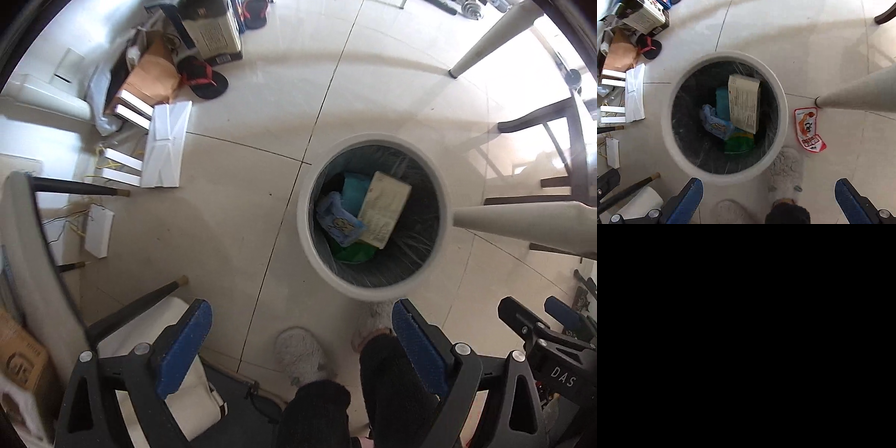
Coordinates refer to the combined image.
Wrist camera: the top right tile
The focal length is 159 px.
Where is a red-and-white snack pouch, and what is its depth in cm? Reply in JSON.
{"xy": [808, 129], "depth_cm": 53.2}
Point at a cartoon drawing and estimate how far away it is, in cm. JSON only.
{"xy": [715, 125], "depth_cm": 39.3}
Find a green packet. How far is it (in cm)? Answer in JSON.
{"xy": [739, 143], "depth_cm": 42.7}
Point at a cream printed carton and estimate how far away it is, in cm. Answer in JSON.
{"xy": [744, 103], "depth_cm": 35.7}
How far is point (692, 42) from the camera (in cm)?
52.1
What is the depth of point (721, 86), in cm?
39.1
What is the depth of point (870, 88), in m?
0.205
